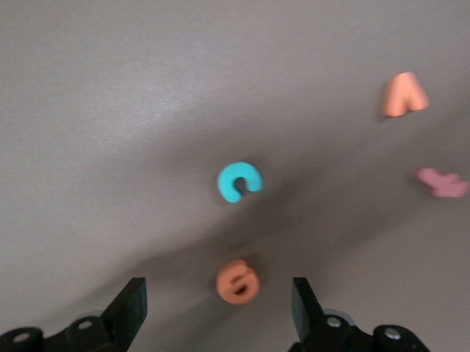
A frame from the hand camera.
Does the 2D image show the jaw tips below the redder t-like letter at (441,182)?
Yes.
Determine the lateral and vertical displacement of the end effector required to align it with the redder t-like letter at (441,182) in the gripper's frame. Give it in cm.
Go 14.1 centimeters to the right and 5.9 centimeters up.
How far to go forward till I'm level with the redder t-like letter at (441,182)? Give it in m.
Around 0.022 meters forward.
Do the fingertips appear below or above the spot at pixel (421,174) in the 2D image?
The fingertips appear below the spot at pixel (421,174) in the 2D image.
